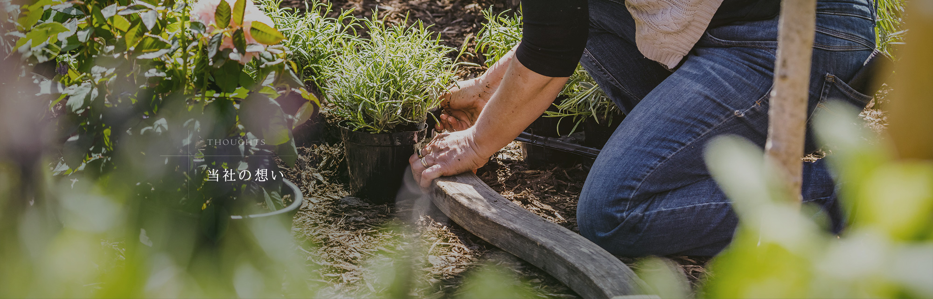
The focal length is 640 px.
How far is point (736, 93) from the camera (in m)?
0.960
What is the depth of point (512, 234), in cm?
96.7
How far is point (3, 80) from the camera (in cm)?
70.5
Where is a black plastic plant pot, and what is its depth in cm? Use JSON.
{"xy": [379, 160], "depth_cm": 115.4}
